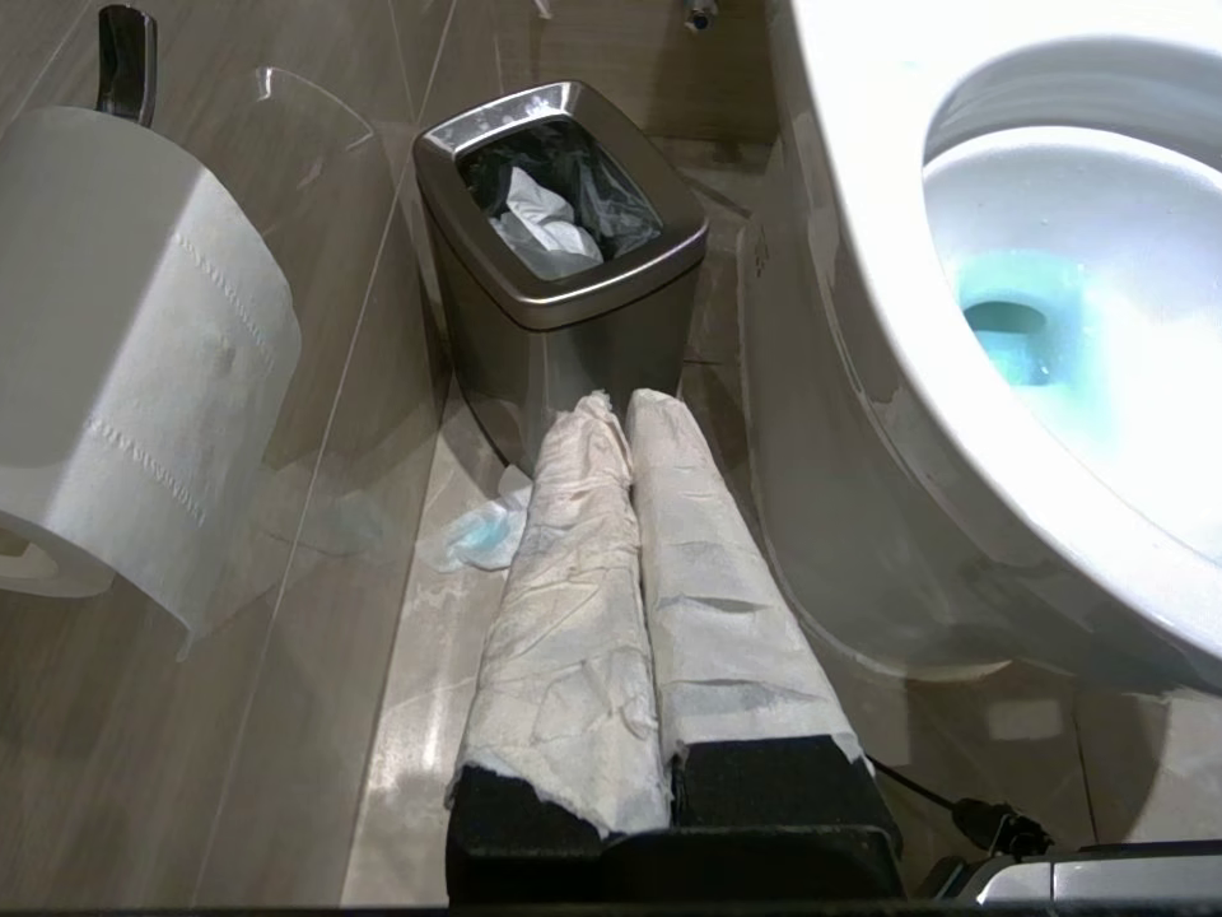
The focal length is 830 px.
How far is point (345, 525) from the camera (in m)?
0.63
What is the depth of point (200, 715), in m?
0.44
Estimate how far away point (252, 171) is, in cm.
42.7
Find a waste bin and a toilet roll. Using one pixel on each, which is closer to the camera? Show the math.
Waste bin: pixel (567, 329), depth ≈ 62.4 cm
Toilet roll: pixel (51, 399), depth ≈ 18.3 cm
Depths: 18.3 < 62.4
Closer to the camera: toilet roll
